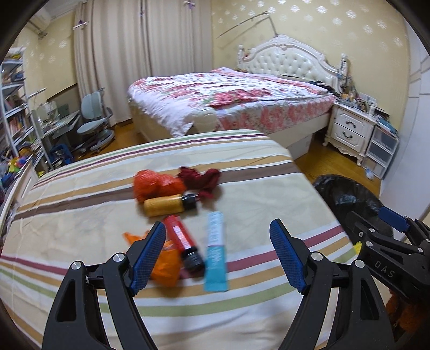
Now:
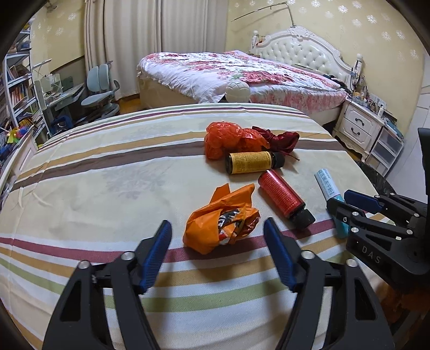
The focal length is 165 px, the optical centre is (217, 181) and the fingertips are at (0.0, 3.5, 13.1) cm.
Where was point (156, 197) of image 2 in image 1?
[99, 234]
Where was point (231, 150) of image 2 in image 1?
[149, 196]
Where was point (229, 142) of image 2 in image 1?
[146, 190]
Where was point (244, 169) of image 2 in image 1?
[158, 212]
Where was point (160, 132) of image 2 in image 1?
[115, 176]
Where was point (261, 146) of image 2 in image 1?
[176, 190]
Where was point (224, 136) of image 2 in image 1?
[140, 186]
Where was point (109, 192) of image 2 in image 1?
[75, 228]
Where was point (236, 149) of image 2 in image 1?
[156, 194]
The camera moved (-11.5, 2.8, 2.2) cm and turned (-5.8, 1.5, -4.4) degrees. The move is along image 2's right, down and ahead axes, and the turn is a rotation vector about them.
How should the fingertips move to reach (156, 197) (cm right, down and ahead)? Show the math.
In image 1: (99, 234)
Lens distortion: too large to triangulate
Depth by eye ≈ 16.2 cm
Right of the camera ≈ -6.3 cm
Down from the camera ≈ 1.7 cm
From the fingertips = (right, down, depth) − fingertips = (-6.3, 1.7, 16.2) − (0.0, 3.5, 13.1) = (-6.3, -1.8, 3.1) cm
Between the fingers? no
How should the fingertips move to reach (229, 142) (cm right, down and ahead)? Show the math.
In image 1: (146, 190)
Lens distortion: too large to triangulate
Depth by eye ≈ 18.2 cm
Right of the camera = (x − centre x) × depth / focal length = (229 − 217) × 18.2 / 165 = 1.3 cm
Down from the camera = (y − centre y) × depth / focal length = (142 − 181) × 18.2 / 165 = -4.3 cm
From the fingertips = (right, down, depth) − fingertips = (1.3, -4.3, 18.2) − (0.0, 3.5, 13.1) = (1.3, -7.8, 5.1) cm
Between the fingers? no
